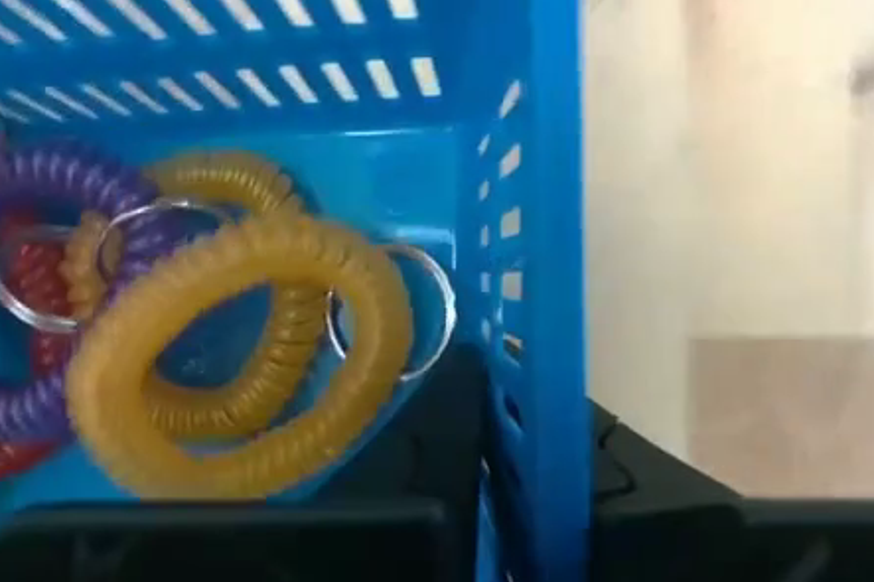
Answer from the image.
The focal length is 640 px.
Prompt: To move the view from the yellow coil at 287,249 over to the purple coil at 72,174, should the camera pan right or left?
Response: left

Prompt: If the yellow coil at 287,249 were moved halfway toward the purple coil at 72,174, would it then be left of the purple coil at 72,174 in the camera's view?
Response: no

